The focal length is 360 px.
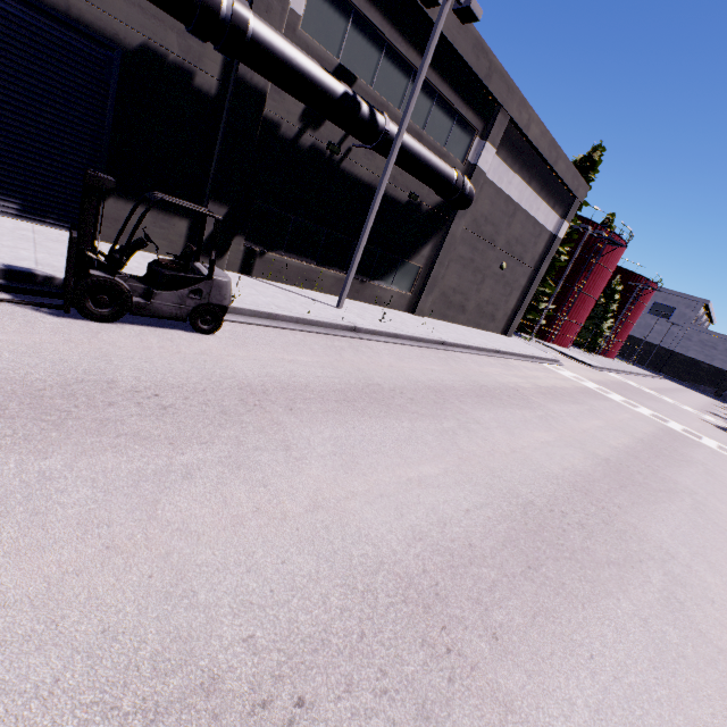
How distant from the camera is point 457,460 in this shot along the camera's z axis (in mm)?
6098

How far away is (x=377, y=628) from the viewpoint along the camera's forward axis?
2896 millimetres

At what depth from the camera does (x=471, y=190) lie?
15.7 metres

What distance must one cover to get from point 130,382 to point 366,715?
4.41 meters

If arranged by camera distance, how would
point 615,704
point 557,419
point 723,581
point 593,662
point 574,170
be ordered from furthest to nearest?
point 574,170, point 557,419, point 723,581, point 593,662, point 615,704

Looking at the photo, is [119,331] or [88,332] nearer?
[88,332]

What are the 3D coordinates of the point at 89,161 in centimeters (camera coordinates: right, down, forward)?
(-686, -504, 909)

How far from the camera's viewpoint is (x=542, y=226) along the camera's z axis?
76.2ft

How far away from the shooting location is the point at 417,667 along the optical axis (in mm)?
2730

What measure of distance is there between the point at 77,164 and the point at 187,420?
28.6 feet

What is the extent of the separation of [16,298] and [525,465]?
30.1 ft

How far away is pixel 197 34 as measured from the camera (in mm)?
8234

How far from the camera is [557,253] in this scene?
3284cm

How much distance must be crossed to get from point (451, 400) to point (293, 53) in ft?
31.6

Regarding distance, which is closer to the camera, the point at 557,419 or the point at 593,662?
the point at 593,662

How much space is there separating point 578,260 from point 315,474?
133ft

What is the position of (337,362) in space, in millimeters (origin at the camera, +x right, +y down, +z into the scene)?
(-597, -13, 8484)

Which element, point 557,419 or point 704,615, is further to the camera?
point 557,419

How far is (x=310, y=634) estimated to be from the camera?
267cm

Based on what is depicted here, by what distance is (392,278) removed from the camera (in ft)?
56.7

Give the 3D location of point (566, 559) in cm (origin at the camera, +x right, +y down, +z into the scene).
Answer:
(260, 251, 465)

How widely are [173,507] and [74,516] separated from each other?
2.29ft

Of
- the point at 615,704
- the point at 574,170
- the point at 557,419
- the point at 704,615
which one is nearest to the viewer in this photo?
the point at 615,704
